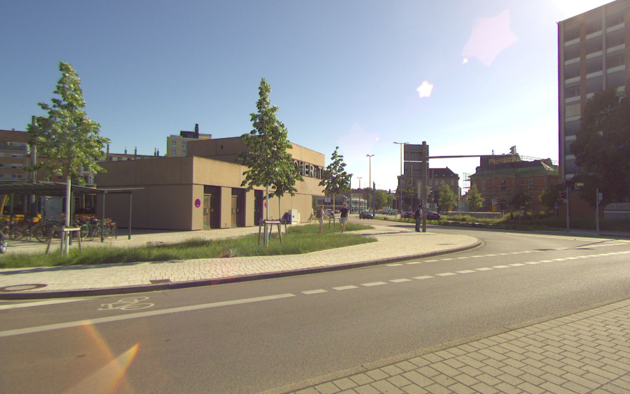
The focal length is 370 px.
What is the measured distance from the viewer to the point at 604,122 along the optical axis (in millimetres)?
43282

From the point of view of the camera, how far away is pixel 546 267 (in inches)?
350

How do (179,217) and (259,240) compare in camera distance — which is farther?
(179,217)

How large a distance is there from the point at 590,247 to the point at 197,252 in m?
13.9

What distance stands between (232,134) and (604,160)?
42.6 meters

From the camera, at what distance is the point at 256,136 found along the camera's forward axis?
1393cm

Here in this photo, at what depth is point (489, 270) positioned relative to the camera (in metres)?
8.49

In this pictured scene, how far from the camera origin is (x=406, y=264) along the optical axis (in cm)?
941

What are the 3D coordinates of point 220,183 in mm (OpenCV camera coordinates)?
(-6658, -904, 25731)

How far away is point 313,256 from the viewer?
10.5 metres

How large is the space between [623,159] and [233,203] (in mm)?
42683

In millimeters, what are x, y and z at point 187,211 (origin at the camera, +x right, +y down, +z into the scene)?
(-8028, 882, 23128)

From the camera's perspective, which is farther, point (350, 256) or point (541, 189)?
point (541, 189)

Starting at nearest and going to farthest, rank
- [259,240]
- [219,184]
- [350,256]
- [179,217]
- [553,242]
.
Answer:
[350,256], [259,240], [553,242], [179,217], [219,184]

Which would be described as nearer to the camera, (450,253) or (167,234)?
(450,253)

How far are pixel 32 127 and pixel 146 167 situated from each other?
1404cm

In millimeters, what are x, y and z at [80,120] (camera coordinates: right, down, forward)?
(-7041, -2191, 10964)

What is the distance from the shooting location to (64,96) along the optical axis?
11.3m

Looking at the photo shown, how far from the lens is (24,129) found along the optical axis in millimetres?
10735

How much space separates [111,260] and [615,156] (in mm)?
51816

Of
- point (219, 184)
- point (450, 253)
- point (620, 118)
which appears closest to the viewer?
point (450, 253)

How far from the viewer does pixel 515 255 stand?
11465 mm

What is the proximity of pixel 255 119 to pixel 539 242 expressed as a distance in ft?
42.2
